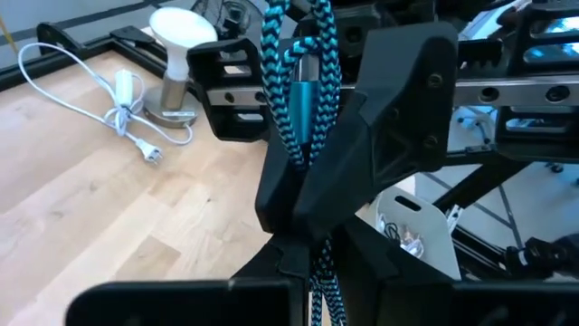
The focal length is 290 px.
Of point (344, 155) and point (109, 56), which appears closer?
point (344, 155)

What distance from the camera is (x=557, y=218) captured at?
9.874 feet

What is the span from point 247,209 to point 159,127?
21.0cm

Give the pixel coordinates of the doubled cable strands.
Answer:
(316, 271)

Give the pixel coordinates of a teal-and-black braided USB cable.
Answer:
(298, 62)

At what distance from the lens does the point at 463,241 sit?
644 millimetres

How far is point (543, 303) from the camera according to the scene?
3.5 cm

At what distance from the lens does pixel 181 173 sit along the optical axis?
1.524 feet

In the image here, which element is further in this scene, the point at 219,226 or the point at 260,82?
the point at 219,226

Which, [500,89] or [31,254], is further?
[31,254]

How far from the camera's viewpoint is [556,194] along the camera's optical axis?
11.180ft

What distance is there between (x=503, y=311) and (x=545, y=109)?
0.124 meters

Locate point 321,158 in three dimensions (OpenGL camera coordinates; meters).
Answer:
(0.009, 0.002, -0.085)

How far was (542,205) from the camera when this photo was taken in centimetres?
309.9

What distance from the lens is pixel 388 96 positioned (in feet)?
0.315

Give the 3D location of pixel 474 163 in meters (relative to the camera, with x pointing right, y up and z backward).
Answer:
(0.309, 0.004, -0.492)

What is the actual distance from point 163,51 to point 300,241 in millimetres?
661

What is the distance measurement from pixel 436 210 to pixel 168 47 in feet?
1.765

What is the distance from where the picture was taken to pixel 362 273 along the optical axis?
0.068m
